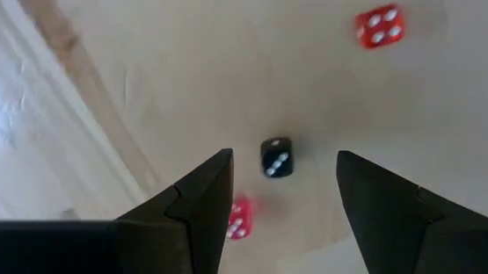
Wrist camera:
> For my lab report, what is the width of the black die at (275,157)? Give it in millimeters. Just the number.
13
> what is distance of the red die at (379,25) to the camera
Give it in millimeters. Just the number.
106
> What is the depth value of the pink-red die at (238,216)? Give it in millimeters. Just the number.
135
